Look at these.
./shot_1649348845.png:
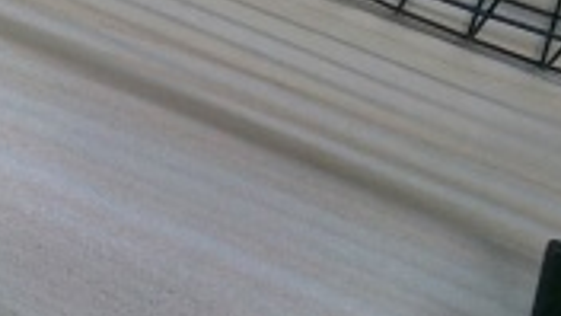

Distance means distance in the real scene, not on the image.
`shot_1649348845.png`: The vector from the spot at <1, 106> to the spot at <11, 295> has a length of 3cm.
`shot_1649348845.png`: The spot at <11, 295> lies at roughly 10cm from the camera.
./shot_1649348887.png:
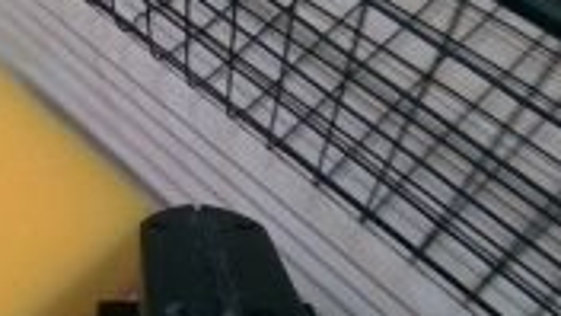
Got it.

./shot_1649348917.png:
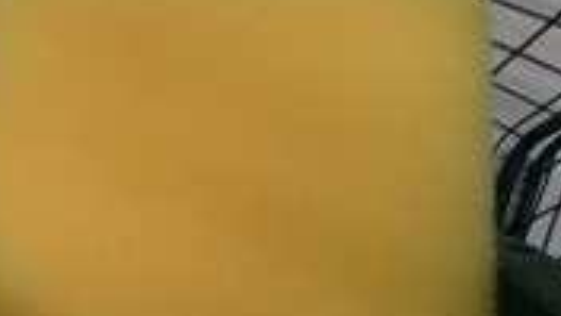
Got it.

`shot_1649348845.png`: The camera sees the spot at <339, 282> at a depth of 11cm.
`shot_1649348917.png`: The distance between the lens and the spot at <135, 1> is 9cm.
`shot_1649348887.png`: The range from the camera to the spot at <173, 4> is 19cm.
